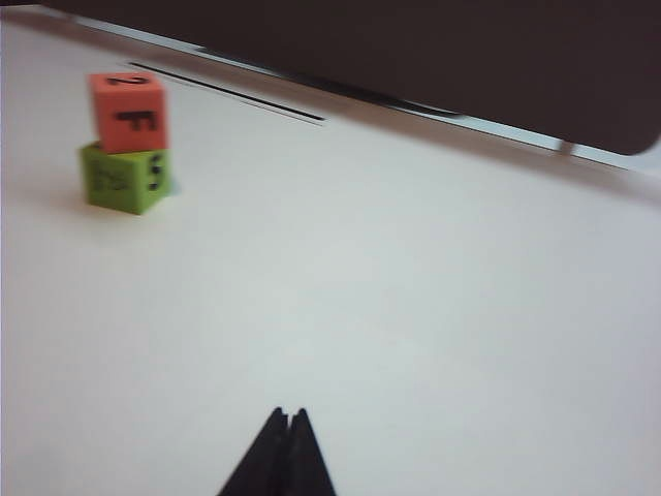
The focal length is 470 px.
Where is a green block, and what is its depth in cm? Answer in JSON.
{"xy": [122, 181], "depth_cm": 39.0}
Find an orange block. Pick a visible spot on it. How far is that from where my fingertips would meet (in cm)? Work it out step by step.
Where the fingertips would meet: pixel (292, 429), depth: about 9.6 cm
Orange block: pixel (129, 98), depth: about 37.0 cm
Ahead = object depth - fingertip depth = 37.0 - 9.6 = 27.4 cm
Right of the fingertips: about -15.3 cm
Down from the fingertips: about -15.3 cm
Total distance = sqrt(ahead^2 + right^2 + down^2) = sqrt(27.4^2 + (-15.3)^2 + (-15.3)^2) = 34.9 cm
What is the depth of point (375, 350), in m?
0.306
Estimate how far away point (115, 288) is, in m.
0.323
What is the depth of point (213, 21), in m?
0.828
